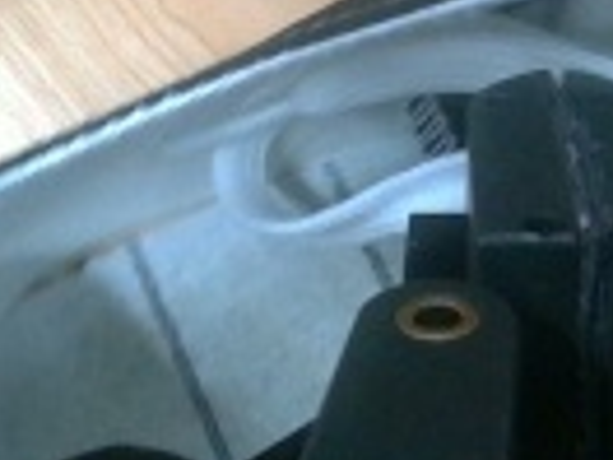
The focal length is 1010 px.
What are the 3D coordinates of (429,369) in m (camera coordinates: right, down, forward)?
(0.008, 0.009, 0.069)

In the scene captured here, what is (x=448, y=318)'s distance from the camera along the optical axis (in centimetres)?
7.5

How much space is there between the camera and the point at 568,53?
0.357 feet

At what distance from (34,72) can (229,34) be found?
3.3 cm

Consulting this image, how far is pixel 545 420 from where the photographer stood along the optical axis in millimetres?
82

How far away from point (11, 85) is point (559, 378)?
0.12 meters

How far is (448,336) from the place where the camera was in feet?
0.24

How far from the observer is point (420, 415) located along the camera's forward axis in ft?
0.21

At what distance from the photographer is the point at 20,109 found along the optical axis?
173mm

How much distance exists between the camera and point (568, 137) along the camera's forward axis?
9.2cm

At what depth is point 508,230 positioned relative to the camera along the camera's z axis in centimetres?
7.9

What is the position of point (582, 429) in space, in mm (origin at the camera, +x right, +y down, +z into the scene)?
(23, 16, 82)

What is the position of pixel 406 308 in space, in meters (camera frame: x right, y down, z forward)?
(0.008, 0.006, 0.075)

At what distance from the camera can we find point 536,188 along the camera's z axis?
0.09m
